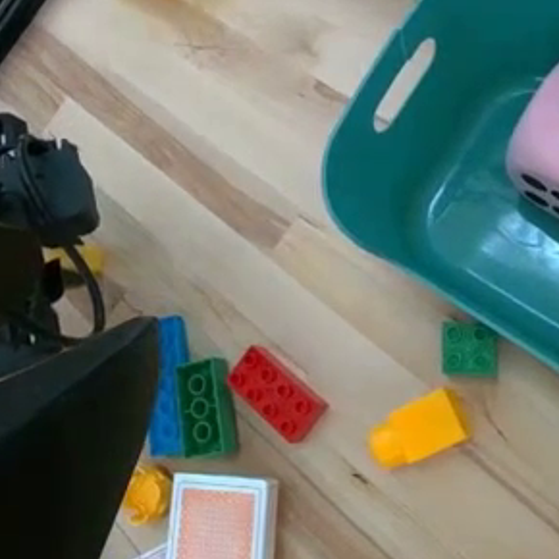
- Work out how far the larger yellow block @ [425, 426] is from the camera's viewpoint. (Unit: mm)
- Looking through the camera, the larger yellow block @ [425, 426] is about 365 mm away.
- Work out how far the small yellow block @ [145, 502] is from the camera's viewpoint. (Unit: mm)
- Looking through the camera, the small yellow block @ [145, 502] is about 432 mm away.
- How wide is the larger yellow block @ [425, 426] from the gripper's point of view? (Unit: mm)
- The estimated width of the larger yellow block @ [425, 426] is 31 mm.
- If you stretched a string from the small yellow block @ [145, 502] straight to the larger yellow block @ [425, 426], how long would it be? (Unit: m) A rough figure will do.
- The estimated distance from the larger yellow block @ [425, 426] to the small yellow block @ [145, 502] is 0.21 m.
